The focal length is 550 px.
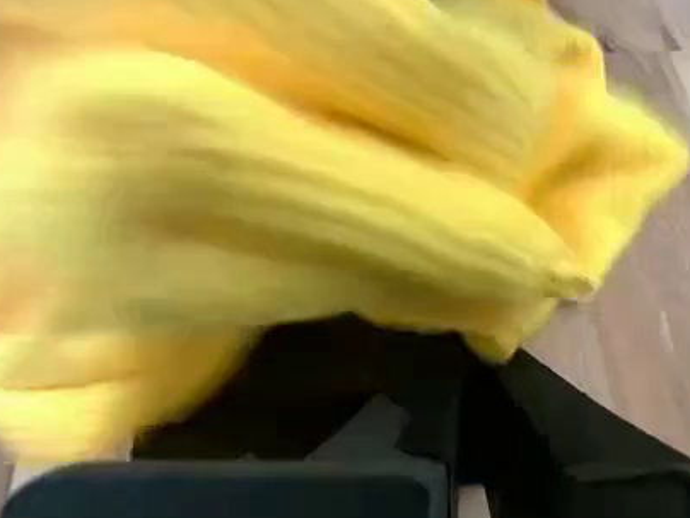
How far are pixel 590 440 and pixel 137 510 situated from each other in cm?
4.7

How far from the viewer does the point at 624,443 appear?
0.191ft

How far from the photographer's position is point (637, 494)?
0.041 metres

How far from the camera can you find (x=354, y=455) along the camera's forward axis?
0.059 meters

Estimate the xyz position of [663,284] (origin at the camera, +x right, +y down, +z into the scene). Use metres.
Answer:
(0.071, 0.006, 0.114)

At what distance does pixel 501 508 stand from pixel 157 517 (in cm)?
5.8

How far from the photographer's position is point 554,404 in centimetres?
6.9

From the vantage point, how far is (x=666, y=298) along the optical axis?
0.113m

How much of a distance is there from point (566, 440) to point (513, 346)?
0.029 meters

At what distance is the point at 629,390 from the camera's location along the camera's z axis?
0.104m

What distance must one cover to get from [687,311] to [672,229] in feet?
0.069

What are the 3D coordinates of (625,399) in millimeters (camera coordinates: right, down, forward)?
(56, 28, 104)

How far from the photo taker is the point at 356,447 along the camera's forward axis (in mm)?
61

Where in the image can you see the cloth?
(262,166)

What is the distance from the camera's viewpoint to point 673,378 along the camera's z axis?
10.5 cm
